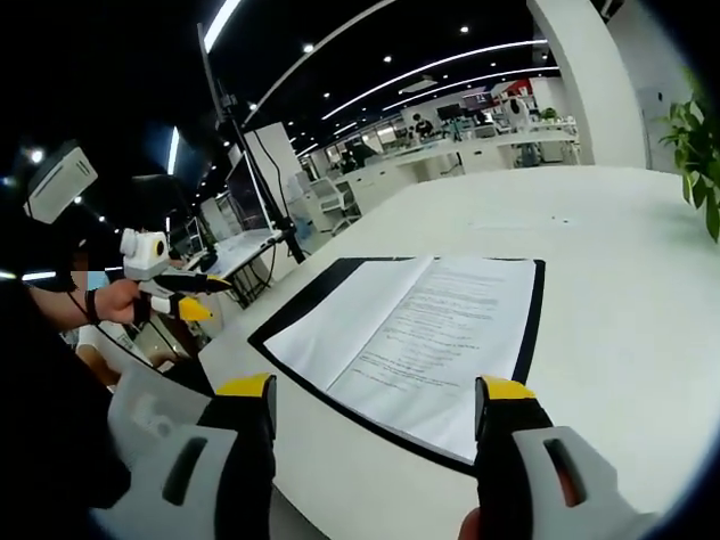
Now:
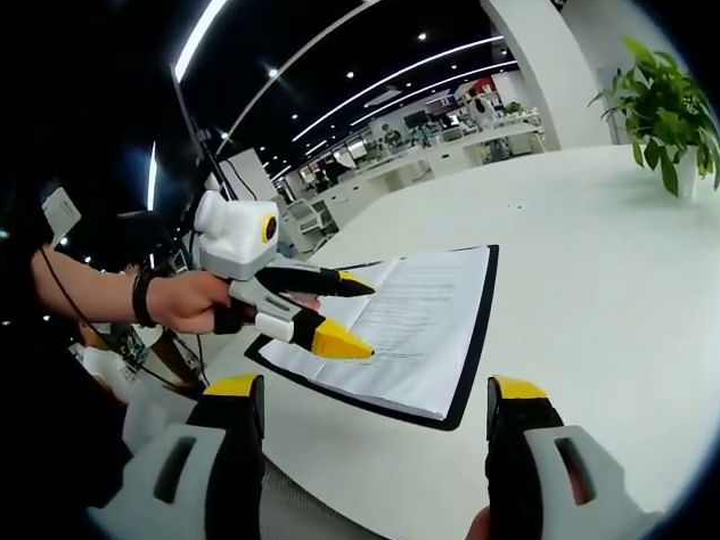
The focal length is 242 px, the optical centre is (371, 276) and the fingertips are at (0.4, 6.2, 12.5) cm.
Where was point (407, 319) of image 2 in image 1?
[441, 336]
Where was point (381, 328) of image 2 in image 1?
[409, 342]
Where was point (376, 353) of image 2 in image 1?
[402, 373]
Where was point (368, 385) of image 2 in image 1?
[391, 413]
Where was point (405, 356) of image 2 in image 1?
[437, 382]
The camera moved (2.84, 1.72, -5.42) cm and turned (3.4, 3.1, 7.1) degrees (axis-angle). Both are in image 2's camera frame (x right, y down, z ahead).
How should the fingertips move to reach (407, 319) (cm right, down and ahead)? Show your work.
Same point in image 1: (441, 336)
Lens distortion: too large to triangulate
Estimated depth ≈ 32.8 cm
Right of the camera ≈ 5.0 cm
Down from the camera ≈ 6.0 cm
Offset = (right, down, depth) − fingertips = (5.0, 6.0, 32.8) − (0.4, 6.2, 12.5) = (4.6, -0.2, 20.3) cm
Between the fingers? no
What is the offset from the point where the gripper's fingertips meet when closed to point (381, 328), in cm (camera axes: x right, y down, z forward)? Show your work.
Same point in image 1: (409, 342)
Lens distortion: small
Corrected for the turn = (409, 342) rotated by (-3.4, -3.1, -7.1) degrees = (405, 353)
Shift in y = 353 − 328 = 25 px
Pixels from centre = 353 − 276 = 77 px
Depth = (focal length × move down − pixels from centre × move ahead) / shift = (242 × 1.72 − 77 × (-5.42)) / 25 = (416.24 − (-417.34)) / 25 = 833.58 / 25 = 33.3 cm
Right of the camera = (x − centre x) × depth / focal length = (381 − 371) × 33.3 / 242 = 1.4 cm
Down from the camera = (y − centre y) × depth / focal length = (328 − 276) × 33.3 / 242 = 7.2 cm
Offset = (right, down, depth) − fingertips = (1.4, 7.2, 33.3) − (0.4, 6.2, 12.5) = (1.0, 1.0, 20.8) cm
Between the fingers? no
